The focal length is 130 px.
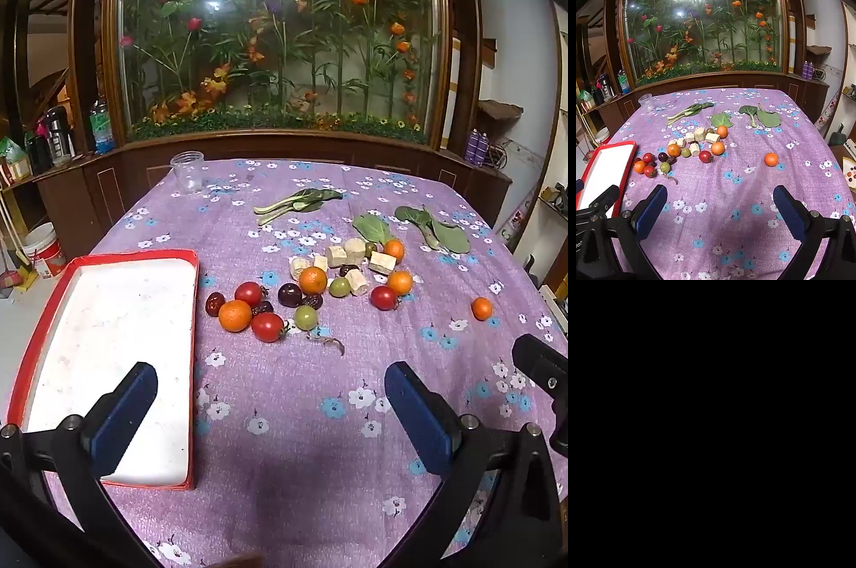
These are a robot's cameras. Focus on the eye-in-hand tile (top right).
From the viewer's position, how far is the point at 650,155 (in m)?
0.339

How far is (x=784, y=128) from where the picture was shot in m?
0.416

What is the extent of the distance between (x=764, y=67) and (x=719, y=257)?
1598mm

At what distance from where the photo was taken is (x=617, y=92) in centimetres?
129.0

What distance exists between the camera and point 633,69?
3.962ft

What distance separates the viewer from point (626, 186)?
0.927ft

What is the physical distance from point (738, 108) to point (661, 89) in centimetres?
115.1

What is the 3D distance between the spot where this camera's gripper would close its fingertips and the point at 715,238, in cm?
14.2

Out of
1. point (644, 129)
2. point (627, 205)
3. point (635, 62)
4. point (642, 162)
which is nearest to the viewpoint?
point (627, 205)

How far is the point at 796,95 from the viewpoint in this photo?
1.283 metres

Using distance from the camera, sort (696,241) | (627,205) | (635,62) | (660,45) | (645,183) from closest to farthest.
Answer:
(696,241)
(627,205)
(645,183)
(660,45)
(635,62)

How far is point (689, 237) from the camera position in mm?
190

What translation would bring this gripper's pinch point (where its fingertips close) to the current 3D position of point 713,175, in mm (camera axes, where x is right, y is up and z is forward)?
(-11, -36, 170)

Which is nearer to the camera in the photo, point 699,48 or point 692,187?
point 692,187

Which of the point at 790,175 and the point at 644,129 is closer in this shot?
the point at 790,175

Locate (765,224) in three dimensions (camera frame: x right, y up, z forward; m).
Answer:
(0.092, -0.155, 0.197)

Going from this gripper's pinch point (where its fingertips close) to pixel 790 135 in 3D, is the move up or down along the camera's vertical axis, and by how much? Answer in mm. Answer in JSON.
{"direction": "up", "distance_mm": 64}

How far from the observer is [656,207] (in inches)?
3.15

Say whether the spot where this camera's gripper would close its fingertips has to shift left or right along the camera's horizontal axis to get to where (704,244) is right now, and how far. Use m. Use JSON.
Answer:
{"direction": "left", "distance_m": 0.028}

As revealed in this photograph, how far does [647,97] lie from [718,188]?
23.13 inches

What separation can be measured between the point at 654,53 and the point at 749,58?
106.7cm

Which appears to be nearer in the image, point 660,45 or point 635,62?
point 660,45

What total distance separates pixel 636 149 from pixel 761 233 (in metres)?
0.437

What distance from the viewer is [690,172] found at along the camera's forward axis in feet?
1.021

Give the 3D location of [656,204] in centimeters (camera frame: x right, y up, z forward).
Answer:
(-4.4, -4.6, 8.0)

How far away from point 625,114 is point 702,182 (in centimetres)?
161.7

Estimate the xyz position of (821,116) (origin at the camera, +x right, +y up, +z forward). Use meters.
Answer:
(1.220, 0.294, 1.166)
